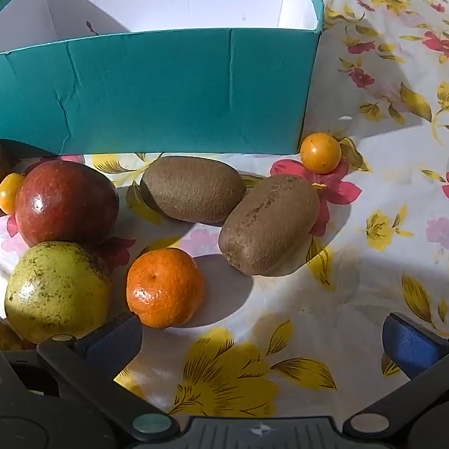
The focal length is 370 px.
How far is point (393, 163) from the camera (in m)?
0.29
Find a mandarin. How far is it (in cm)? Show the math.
Position in the image: (163, 291)
Endpoints: (157, 249), (171, 326)
Size in pixels = √((171 - 157)² + (326 - 249)²) = 78 px
Physical size ≈ 4.2 cm
Depth = focal length × physical size / size in pixels = 370 × 4.2 / 78 = 19.9 cm
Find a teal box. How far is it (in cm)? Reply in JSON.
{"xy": [163, 50], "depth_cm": 19.5}
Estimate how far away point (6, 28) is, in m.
0.26
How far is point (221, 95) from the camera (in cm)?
22.9
